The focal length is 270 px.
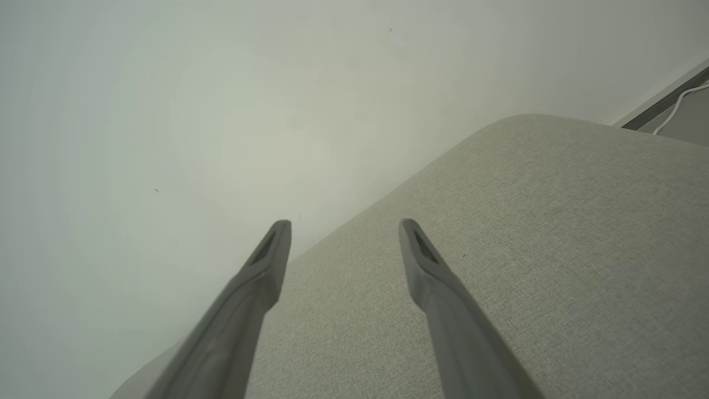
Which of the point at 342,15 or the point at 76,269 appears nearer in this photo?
the point at 342,15

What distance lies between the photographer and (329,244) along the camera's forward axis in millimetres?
433

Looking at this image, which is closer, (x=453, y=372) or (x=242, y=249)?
(x=453, y=372)

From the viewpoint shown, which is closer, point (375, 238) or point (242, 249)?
point (375, 238)

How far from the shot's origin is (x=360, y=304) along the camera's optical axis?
0.294 metres

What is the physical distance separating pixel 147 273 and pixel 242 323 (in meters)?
0.733

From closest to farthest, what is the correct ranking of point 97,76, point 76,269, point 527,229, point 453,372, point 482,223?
1. point 453,372
2. point 527,229
3. point 482,223
4. point 97,76
5. point 76,269

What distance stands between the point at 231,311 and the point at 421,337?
0.676 feet

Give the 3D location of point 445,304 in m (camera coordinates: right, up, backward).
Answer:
(0.025, -0.029, -0.073)

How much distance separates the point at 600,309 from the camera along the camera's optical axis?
0.178 meters

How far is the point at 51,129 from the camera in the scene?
478 mm

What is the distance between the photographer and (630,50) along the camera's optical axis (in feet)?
1.825

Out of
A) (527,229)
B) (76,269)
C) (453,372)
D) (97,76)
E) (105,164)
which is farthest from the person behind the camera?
(76,269)

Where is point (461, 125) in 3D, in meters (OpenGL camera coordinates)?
(0.231, 0.154, -0.578)

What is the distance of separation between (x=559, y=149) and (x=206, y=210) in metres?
0.623

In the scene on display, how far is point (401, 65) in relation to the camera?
20.22 inches

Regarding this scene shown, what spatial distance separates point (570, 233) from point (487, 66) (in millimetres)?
431

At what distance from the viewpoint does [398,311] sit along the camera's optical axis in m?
0.261

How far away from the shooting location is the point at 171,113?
1.625 feet

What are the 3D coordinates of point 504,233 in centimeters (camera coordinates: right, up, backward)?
(14.7, -3.4, -26.3)

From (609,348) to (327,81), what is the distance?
0.511 meters

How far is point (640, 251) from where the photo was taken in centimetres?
18.9

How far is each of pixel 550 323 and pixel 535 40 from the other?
56.7cm
